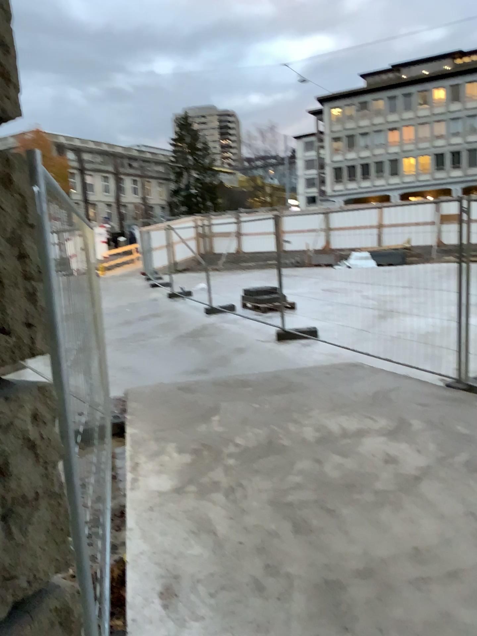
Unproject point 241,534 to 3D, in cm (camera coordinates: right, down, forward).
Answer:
(2, 111, 262)

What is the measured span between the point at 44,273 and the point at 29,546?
2.02 feet

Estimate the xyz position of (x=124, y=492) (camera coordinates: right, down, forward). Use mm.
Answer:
(-708, 1131, 3297)

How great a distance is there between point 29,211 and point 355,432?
339 centimetres

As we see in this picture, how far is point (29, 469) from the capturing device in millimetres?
1148

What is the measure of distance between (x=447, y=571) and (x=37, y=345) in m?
1.99

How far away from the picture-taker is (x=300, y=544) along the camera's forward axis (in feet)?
8.23

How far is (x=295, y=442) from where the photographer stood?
3896 millimetres

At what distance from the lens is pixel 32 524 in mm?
1174

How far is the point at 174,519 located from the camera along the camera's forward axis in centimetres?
284

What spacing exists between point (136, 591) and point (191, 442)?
72.7 inches

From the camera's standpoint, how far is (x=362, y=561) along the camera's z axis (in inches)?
92.4

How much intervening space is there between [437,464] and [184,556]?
176 cm

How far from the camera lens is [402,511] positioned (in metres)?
2.77

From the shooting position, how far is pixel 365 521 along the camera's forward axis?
2.69 meters

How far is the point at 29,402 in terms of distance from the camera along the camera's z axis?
1.13 m

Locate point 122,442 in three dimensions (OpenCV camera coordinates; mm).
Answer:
(-937, 1063, 4270)
